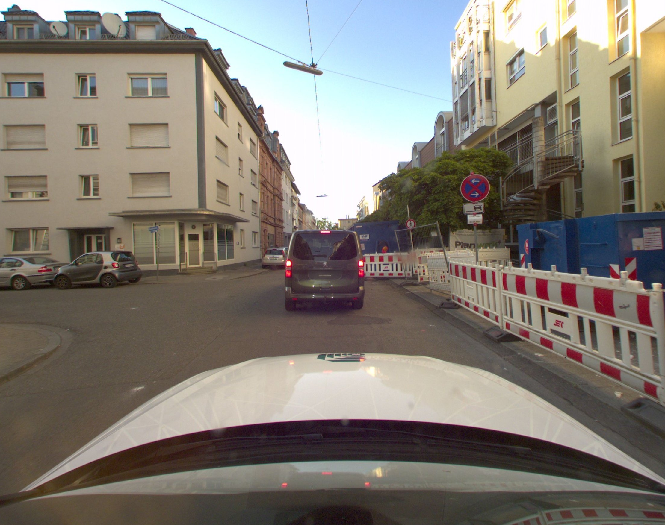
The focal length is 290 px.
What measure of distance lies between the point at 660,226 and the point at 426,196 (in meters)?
9.08

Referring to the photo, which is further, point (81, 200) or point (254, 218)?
point (254, 218)

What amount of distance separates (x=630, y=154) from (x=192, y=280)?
18096mm

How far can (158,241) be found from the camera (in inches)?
554

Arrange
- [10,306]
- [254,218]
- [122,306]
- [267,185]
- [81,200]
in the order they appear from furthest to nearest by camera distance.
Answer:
[267,185] > [254,218] > [81,200] > [10,306] > [122,306]

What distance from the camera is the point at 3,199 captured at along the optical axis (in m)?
15.7

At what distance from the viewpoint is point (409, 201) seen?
12.2m

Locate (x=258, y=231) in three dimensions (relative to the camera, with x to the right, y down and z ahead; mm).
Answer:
(-7053, -2941, 27877)

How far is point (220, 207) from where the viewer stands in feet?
60.2

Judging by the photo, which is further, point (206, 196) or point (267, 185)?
point (267, 185)

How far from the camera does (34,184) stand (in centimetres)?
1587

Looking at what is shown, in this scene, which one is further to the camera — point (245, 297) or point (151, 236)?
point (151, 236)

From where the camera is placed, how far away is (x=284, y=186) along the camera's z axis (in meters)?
43.5

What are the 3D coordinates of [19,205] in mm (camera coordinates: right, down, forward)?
(-16889, -3054, 15766)

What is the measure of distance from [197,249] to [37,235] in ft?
27.5

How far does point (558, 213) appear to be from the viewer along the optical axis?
520 inches

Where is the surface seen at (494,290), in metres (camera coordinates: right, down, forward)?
(2.60, 0.44, 4.67)

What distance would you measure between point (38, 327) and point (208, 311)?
11.3 ft

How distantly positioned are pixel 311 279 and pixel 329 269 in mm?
462

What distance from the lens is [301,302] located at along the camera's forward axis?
22.3ft

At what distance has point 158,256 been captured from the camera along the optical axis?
16.1 m

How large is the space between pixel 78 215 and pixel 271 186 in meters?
20.3

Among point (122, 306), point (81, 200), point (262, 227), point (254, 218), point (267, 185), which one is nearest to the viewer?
point (122, 306)
